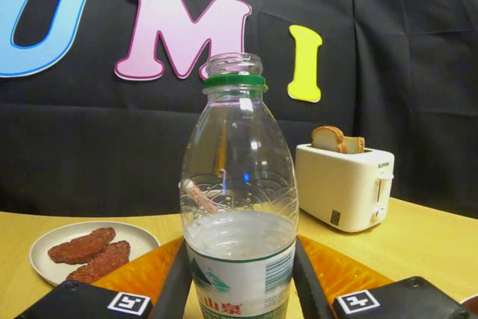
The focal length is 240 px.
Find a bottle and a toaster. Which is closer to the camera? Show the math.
Bottle: at (237, 175), depth ≈ 10.0 cm
Toaster: at (344, 181), depth ≈ 40.3 cm
Compare the depths: 10.0 < 40.3
Closer to the camera: bottle
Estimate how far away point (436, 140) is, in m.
0.757
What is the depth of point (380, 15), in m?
0.914
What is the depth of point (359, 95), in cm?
102.1
